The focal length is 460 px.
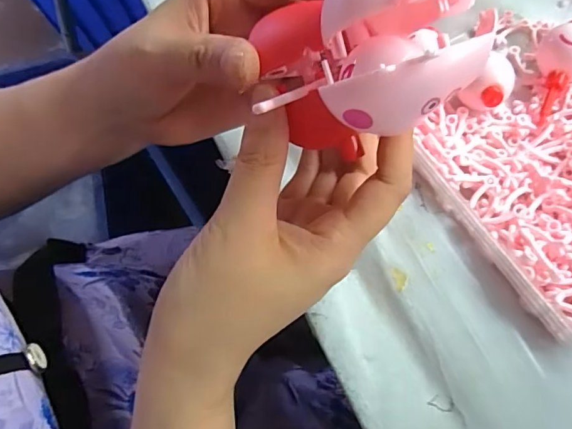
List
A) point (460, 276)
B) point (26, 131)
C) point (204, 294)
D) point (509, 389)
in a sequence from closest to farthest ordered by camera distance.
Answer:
point (204, 294) < point (509, 389) < point (460, 276) < point (26, 131)

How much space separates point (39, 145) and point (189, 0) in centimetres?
13.1

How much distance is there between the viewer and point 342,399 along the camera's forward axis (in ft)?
1.510

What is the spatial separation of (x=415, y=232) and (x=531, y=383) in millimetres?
95

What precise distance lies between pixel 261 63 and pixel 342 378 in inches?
5.98

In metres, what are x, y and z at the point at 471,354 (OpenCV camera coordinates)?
(0.093, 0.070, 0.220)

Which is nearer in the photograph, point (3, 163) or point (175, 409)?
point (175, 409)

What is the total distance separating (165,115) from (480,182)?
17.3cm

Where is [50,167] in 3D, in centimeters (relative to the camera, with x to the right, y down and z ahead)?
(-13.7, -2.9, 30.5)

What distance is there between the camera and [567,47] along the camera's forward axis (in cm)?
24.5

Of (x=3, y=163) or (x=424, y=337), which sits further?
(x=3, y=163)

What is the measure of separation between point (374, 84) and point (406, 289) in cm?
13.5

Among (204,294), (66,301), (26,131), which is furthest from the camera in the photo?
(66,301)

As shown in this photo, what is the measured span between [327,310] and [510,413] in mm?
101

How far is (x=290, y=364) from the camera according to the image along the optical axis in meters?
0.498

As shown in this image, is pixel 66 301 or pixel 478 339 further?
pixel 66 301

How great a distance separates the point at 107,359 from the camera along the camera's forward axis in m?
0.340

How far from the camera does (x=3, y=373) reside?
239 mm

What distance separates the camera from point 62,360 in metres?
0.327

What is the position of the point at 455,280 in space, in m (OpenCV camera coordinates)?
(0.092, 0.035, 0.236)

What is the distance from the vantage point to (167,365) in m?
0.190

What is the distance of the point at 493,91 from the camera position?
24.6 cm

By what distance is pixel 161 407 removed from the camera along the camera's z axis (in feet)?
0.644
